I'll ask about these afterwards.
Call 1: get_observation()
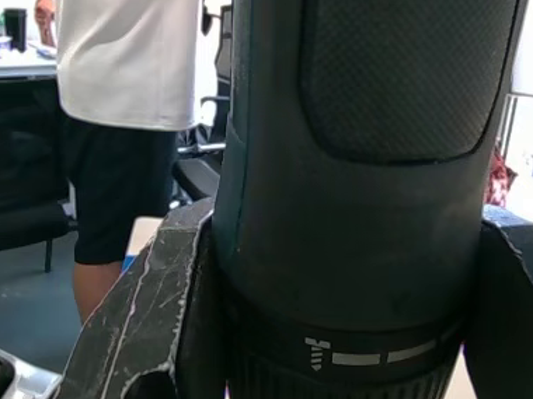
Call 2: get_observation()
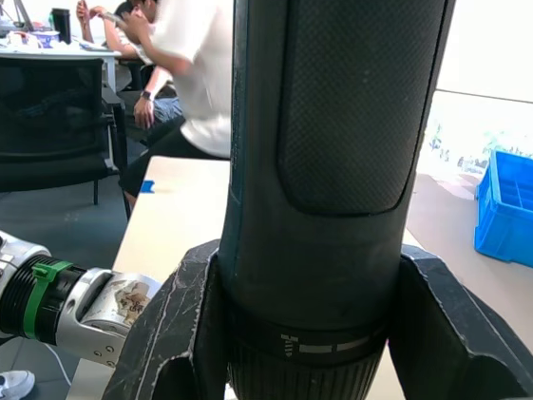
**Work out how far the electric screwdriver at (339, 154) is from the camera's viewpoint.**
Roughly 58 millimeters from the viewpoint.

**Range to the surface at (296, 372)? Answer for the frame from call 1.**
Roughly 78 millimeters.

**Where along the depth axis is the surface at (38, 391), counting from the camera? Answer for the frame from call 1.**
Its depth is about 321 millimeters.

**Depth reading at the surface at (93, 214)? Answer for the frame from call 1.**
Looks like 1043 millimeters.

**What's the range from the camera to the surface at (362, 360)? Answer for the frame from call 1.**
74 millimeters.

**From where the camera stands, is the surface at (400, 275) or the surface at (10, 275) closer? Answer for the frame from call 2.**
The surface at (400, 275) is closer to the camera.

